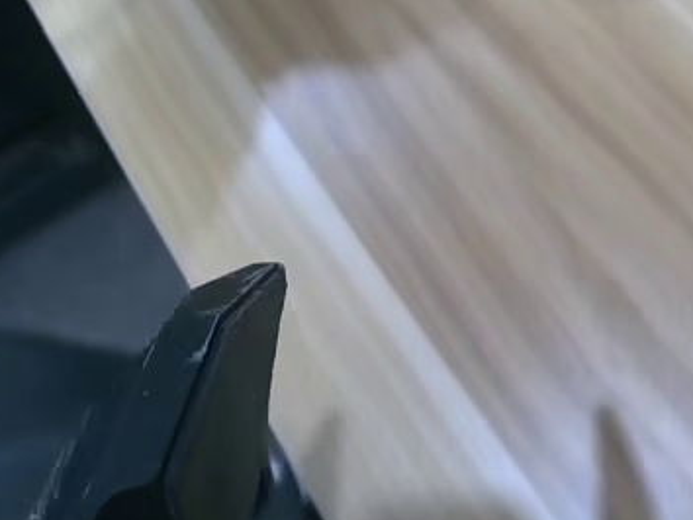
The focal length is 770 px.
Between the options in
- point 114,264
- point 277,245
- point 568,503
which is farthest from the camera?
point 114,264

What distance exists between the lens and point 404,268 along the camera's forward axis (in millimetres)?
245

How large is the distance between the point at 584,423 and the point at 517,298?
0.139ft

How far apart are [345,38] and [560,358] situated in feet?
0.46

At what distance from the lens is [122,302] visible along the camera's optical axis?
3.110 ft

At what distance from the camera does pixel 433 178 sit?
0.26 meters

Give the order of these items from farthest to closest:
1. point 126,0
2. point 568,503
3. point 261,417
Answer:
1. point 126,0
2. point 568,503
3. point 261,417

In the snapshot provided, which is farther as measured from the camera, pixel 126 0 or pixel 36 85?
pixel 36 85

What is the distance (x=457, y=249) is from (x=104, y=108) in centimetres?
14.0

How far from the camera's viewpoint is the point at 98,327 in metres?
0.94

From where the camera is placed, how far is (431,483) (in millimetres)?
218

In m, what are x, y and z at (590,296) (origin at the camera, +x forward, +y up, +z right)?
(0.229, -0.011, 0.074)

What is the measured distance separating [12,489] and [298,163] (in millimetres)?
190

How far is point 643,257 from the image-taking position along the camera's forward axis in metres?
0.23

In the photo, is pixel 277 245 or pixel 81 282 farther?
pixel 81 282

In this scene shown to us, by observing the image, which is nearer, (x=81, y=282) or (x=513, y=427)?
(x=513, y=427)

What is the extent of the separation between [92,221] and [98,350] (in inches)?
24.52

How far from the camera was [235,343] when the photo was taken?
0.11 metres

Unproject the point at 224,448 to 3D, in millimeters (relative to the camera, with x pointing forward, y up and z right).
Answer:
(99, -23, -15)

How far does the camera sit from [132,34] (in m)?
0.30

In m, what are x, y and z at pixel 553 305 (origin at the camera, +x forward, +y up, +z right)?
(0.230, -0.014, 0.063)

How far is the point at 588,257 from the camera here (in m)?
0.23

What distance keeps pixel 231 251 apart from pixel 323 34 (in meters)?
0.09
